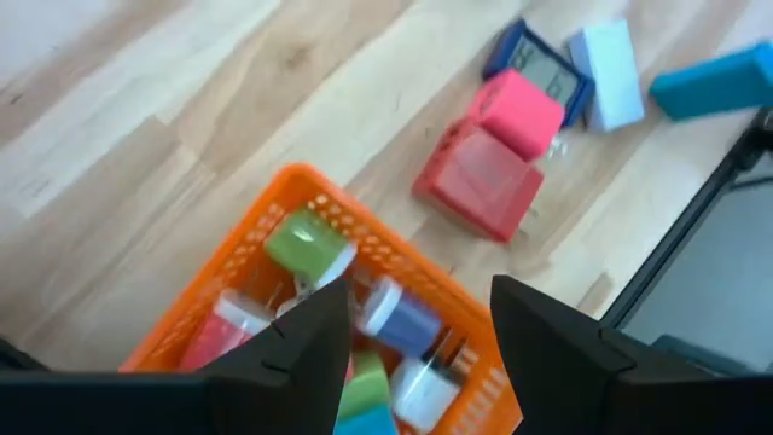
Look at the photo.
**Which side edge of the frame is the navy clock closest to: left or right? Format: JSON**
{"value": "right"}

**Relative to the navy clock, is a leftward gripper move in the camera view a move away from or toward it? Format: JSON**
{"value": "away from"}

